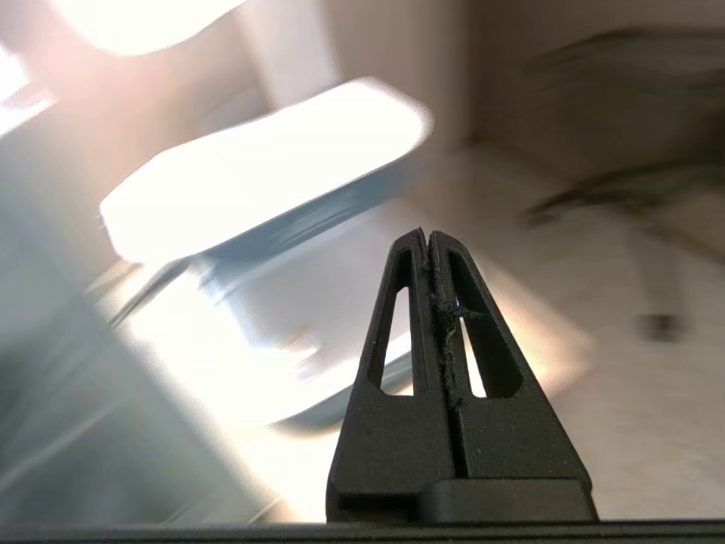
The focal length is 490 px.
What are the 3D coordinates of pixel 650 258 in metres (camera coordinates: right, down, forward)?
(1.180, -0.054, 1.963)

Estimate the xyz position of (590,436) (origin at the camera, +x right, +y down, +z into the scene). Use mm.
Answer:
(698, 503, 1471)

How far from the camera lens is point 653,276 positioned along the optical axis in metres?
1.894

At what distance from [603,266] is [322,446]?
1.739 metres

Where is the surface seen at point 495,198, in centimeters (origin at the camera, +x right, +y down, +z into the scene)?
(62.9, -35.0, 232.4)

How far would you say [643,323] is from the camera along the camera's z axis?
1.743m

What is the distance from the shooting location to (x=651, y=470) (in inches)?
53.95

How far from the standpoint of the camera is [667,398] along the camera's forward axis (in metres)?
1.528

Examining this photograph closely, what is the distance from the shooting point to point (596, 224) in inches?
85.26

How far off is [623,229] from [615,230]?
35mm

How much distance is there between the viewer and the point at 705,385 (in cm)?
153.7

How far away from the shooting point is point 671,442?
4.670 feet

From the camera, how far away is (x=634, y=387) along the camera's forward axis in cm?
157.6

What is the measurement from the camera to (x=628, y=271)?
193.6 cm
